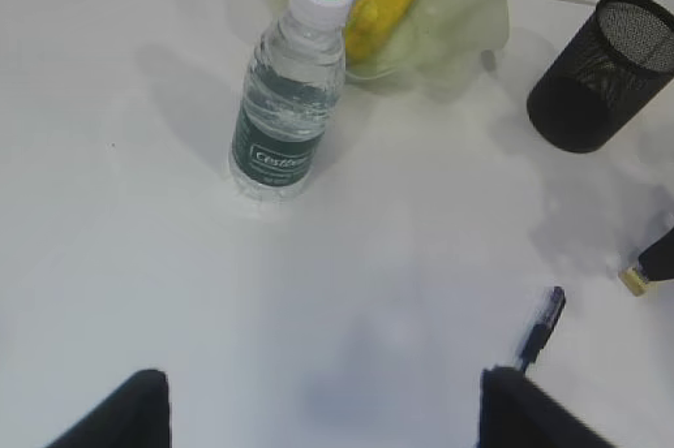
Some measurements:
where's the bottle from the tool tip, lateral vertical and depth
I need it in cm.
Left 1 centimeter; up 3 centimeters; forward 27 centimeters

